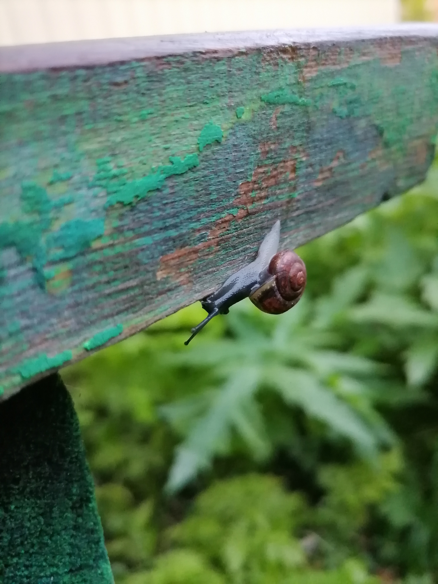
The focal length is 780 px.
the snail shell @ [281, 284] longest dimension (cm): 1.8
the snail width across (cm): 1.6
real distance the snail shell @ [281, 284] to the snail @ [261, 283] (cm): 0.6
